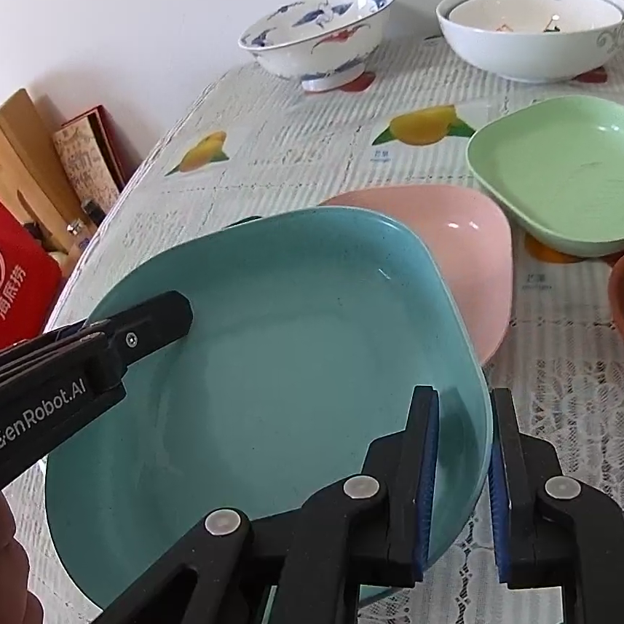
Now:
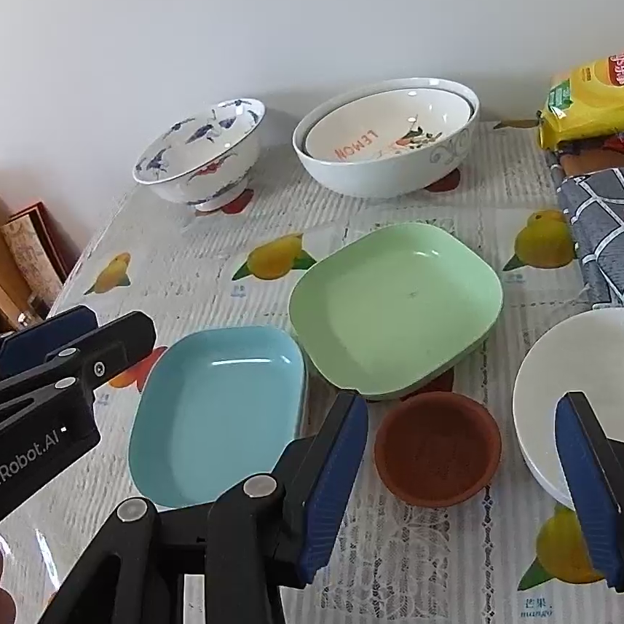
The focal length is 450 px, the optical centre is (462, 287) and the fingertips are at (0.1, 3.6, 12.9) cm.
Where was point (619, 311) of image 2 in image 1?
out of view
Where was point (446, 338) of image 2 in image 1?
out of view
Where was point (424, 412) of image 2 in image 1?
out of view
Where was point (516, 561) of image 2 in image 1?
out of view
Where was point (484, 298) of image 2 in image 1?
out of view
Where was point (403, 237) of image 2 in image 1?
[577, 110]
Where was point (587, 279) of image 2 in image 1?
out of view
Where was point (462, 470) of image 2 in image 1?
out of view
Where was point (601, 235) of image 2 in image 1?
out of view
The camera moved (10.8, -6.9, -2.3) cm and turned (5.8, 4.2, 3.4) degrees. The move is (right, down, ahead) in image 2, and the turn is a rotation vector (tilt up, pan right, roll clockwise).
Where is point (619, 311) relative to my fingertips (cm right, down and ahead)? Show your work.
Match in image 1: out of view, so can't triangulate
Depth ~ 25.3 cm
Right of the camera ~ 9.3 cm
Down from the camera ~ 1.4 cm
From the fingertips = (right, down, depth) - fingertips = (9.3, 1.4, 25.3) - (0.1, 3.6, 12.9) = (9.2, -2.2, 12.4) cm
Between the fingers? no
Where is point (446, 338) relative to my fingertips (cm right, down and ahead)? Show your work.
Match in image 1: out of view, so can't triangulate
Depth ~ 32.5 cm
Right of the camera = (x - centre x) * depth / focal length = (446 - 462) * 32.5 / 450 = -1.2 cm
Down from the camera = (y - centre y) * depth / focal length = (338 - 287) * 32.5 / 450 = 3.7 cm
From the fingertips = (right, down, depth) - fingertips = (-1.2, 3.7, 32.5) - (0.1, 3.6, 12.9) = (-1.3, 0.1, 19.6) cm
Between the fingers? no
